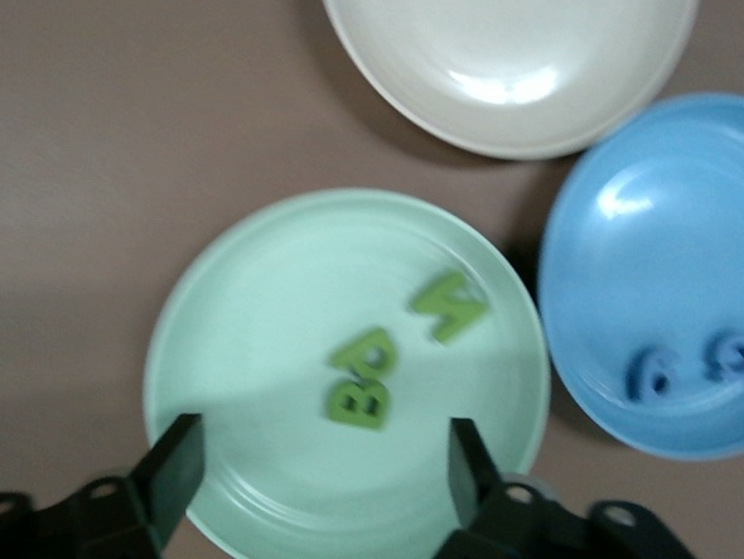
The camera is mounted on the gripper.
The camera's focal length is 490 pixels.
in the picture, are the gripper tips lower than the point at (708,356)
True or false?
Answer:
True.
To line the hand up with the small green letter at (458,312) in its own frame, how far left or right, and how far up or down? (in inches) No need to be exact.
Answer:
2 inches to the right, 1 inch up.
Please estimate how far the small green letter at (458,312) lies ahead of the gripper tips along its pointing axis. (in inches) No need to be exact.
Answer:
4 inches.
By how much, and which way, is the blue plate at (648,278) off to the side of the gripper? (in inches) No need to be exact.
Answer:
7 inches to the right.
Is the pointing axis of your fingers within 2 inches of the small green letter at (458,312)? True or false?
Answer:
False.
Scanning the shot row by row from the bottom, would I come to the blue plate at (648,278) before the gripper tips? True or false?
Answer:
False.
